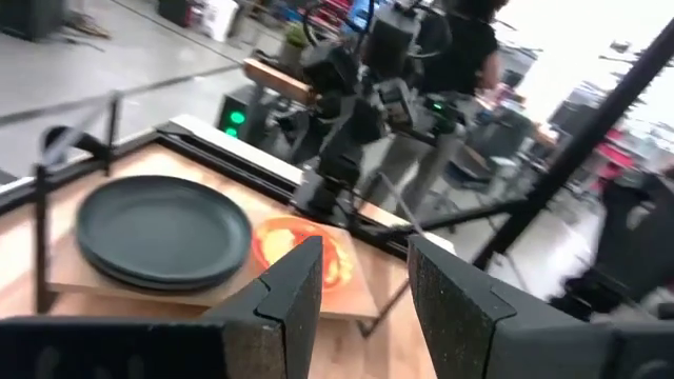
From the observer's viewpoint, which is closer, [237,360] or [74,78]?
[237,360]

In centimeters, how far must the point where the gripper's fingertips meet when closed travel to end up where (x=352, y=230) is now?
60.0

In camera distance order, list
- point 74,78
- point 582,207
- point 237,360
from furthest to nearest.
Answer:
1. point 582,207
2. point 74,78
3. point 237,360

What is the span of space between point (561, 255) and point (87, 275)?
14.336ft

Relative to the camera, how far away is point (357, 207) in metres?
0.758

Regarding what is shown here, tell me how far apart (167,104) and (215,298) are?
2900mm

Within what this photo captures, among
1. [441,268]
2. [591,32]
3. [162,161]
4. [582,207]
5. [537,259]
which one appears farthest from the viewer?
[582,207]

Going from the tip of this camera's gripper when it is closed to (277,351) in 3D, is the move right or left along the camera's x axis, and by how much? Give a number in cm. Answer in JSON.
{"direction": "left", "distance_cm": 2.0}

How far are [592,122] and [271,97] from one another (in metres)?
1.677

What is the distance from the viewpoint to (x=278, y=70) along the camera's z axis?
1.747 m

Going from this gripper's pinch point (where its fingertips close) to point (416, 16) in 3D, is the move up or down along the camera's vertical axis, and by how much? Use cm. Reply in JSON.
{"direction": "up", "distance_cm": 24.5}

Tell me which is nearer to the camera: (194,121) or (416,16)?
(416,16)

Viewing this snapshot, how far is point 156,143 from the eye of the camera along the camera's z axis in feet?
2.269

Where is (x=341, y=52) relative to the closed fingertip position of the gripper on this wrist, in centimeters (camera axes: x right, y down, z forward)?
(-0.7, -18.7, 29.7)

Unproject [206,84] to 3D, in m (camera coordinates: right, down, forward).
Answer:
(-1.389, -1.130, 3.566)

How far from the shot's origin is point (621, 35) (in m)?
3.935

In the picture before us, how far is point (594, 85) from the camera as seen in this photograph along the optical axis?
13.719 ft

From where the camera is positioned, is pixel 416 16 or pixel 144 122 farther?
pixel 144 122

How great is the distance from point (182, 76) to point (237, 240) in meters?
3.589

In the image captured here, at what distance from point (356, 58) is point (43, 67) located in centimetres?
309.3

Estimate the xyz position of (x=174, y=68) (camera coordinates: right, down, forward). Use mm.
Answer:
(-1722, -1289, 3537)

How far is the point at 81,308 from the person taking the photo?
367 mm

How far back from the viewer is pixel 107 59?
3045 millimetres

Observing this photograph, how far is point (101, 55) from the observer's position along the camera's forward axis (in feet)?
10.085

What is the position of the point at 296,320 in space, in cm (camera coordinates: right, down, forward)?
(-0.8, 2.5, 6.6)

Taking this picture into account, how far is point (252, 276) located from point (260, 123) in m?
1.814

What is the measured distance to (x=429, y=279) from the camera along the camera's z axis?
8.6 cm
